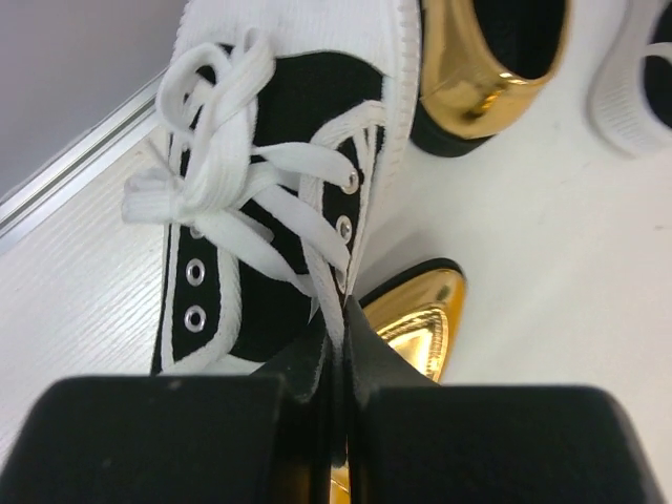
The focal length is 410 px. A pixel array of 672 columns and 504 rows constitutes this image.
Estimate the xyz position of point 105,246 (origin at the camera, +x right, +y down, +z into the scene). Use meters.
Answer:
(-0.161, -0.005, 0.277)

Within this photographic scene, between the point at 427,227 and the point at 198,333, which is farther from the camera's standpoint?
the point at 427,227

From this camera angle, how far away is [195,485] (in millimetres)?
29

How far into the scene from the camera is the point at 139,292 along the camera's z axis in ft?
0.924

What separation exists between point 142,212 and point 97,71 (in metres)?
0.194

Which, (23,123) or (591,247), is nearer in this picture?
(23,123)

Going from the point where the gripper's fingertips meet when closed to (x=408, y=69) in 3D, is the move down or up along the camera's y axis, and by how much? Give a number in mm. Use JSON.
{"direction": "up", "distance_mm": 80}

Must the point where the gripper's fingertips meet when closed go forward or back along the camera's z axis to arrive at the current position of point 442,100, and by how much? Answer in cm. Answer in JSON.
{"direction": "forward", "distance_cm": 11.1}

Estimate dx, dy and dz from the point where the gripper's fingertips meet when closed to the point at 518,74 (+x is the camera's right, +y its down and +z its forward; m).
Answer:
(0.098, -0.117, 0.074)

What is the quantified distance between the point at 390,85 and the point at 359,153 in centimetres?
2.5

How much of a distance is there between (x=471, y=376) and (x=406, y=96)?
25.6cm

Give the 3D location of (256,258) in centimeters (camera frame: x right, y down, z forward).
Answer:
(-2.5, 0.1, 12.1)

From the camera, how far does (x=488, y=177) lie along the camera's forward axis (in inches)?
12.75

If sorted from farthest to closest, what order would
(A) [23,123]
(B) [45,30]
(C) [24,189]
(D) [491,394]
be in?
(C) [24,189] > (A) [23,123] > (B) [45,30] > (D) [491,394]

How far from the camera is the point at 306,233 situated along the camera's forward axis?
0.118 meters

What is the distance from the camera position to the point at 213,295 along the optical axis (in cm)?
12.9

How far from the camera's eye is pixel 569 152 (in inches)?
13.21

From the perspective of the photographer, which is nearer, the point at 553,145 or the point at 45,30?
the point at 45,30

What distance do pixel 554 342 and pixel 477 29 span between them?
25.1 centimetres

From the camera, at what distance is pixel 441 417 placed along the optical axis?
0.032 metres

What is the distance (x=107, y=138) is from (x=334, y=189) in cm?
23.0

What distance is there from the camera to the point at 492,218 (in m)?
0.325

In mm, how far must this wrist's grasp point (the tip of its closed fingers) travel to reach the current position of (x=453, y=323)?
149

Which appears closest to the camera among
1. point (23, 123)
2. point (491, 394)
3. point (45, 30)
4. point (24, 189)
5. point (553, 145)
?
point (491, 394)

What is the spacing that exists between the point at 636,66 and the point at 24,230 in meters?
0.444

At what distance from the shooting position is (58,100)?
255 mm

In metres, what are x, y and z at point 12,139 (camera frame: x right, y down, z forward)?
(-0.205, -0.071, 0.253)
